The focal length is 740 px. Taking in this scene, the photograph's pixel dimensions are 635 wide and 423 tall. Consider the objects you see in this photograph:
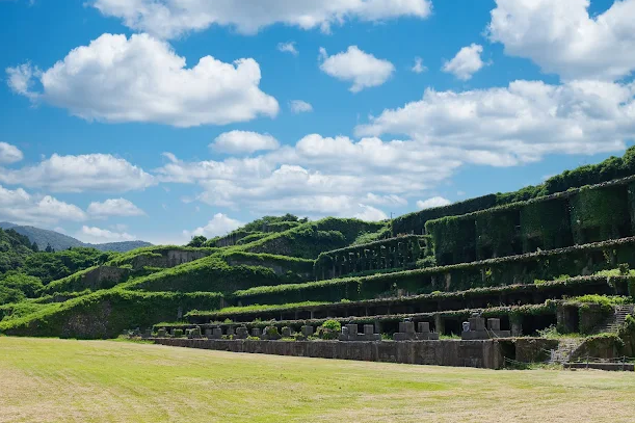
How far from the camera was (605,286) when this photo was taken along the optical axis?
40.2m

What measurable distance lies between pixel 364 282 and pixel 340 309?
542cm

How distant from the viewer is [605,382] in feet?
64.9

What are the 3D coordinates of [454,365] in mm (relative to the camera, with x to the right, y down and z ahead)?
(5610, 6291, 30217)

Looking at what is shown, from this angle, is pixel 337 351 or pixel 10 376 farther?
pixel 337 351

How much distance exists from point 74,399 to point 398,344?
59.2 feet

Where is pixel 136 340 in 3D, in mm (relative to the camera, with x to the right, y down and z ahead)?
(-17298, 12330, 70625)

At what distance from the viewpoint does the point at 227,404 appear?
17923 millimetres

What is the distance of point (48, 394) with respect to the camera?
19584mm

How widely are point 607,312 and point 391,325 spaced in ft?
75.4

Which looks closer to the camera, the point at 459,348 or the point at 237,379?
the point at 237,379

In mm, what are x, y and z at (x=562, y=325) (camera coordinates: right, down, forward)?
(11597, 5406, 34950)

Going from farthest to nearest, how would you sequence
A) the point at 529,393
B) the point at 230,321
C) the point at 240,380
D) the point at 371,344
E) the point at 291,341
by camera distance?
the point at 230,321 → the point at 291,341 → the point at 371,344 → the point at 240,380 → the point at 529,393

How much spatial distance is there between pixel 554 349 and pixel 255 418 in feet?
54.1

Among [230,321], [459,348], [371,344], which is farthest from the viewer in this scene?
[230,321]

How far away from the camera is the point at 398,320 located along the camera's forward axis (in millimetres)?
53214

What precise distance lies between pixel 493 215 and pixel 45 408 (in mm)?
55084

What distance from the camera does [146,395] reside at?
19527 millimetres

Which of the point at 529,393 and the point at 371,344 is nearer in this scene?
the point at 529,393

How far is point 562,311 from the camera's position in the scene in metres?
35.7

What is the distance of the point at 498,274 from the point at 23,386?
40541 millimetres

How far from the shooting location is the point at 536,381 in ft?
69.1

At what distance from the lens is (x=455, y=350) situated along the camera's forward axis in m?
30.2
